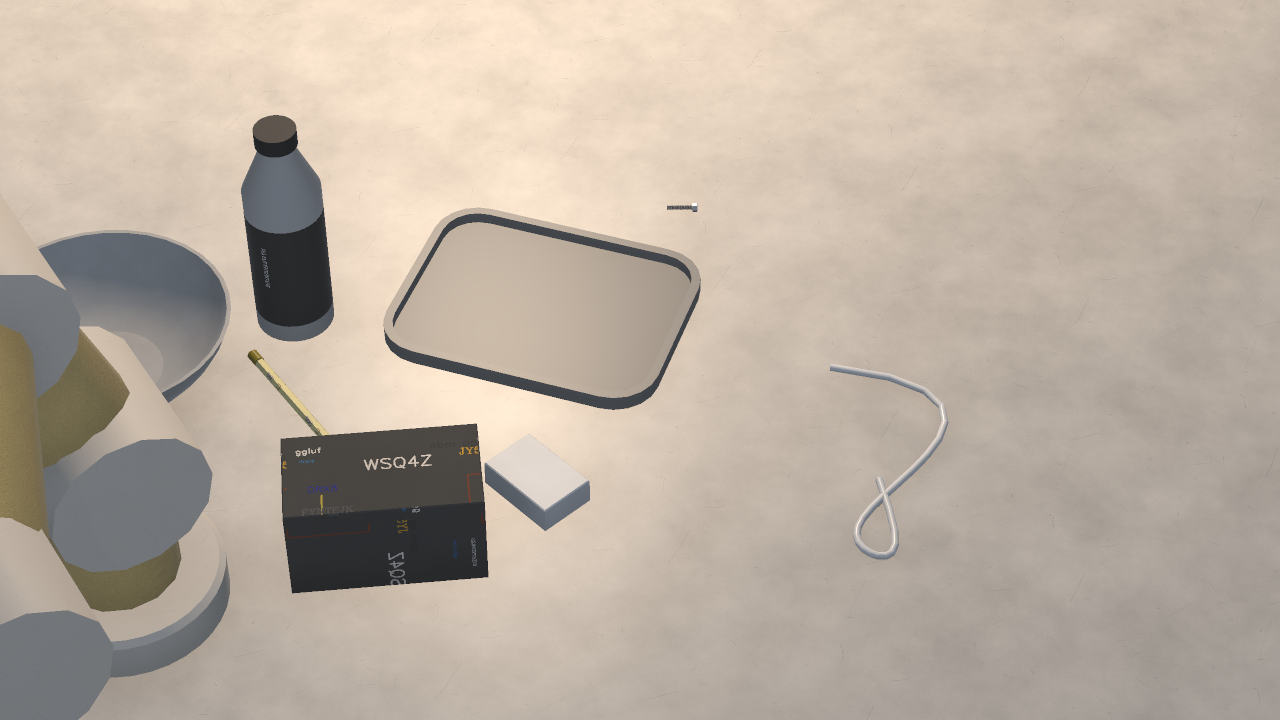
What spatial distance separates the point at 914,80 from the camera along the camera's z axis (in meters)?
2.154

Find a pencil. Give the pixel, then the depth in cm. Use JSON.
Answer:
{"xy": [286, 393], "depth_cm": 188.7}

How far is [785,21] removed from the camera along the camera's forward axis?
2209mm

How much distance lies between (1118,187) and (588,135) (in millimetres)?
414

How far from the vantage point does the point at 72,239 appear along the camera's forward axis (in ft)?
6.335

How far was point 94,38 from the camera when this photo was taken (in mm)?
2186

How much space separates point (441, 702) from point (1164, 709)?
1.511ft

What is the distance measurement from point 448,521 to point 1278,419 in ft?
1.964

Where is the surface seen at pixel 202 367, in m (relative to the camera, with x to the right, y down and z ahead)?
(-0.302, 0.005, 1.842)

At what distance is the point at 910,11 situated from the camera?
7.282ft

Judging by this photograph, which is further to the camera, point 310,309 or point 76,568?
point 310,309

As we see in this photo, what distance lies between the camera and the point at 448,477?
1.738 m

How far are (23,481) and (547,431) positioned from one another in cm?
51.1

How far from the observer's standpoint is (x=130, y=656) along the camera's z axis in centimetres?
169.6

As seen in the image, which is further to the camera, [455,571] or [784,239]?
[784,239]

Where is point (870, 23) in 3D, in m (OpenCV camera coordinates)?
(0.191, -0.278, 2.208)

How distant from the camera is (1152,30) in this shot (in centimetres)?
220.4

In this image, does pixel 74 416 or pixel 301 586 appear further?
pixel 301 586

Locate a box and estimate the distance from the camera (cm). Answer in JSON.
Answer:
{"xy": [383, 508], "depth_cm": 171.9}
